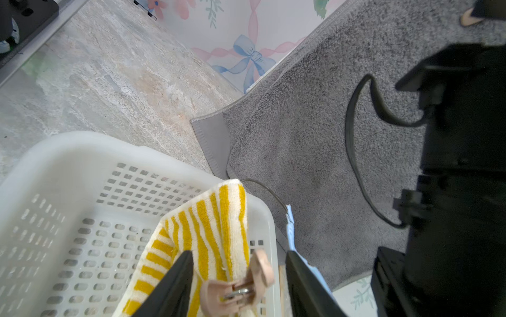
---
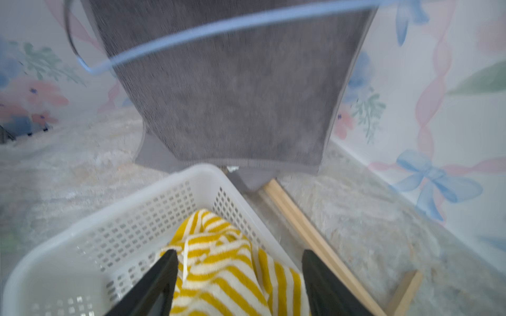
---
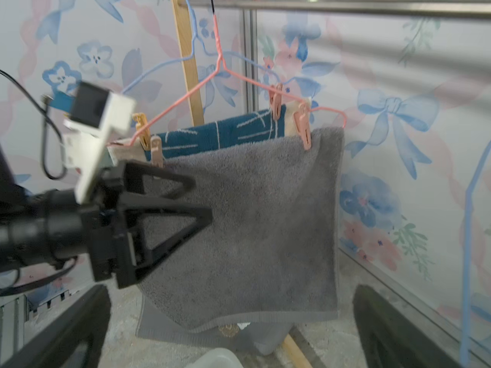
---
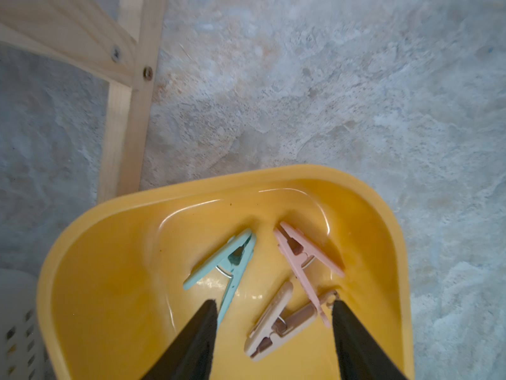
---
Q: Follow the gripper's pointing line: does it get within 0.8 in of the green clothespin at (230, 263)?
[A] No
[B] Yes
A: [A]
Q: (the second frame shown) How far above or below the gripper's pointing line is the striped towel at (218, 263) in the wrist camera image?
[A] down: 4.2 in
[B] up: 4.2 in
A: [A]
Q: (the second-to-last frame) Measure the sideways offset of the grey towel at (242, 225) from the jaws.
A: right: 0.4 in
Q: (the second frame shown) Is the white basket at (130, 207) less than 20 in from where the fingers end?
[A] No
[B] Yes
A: [B]
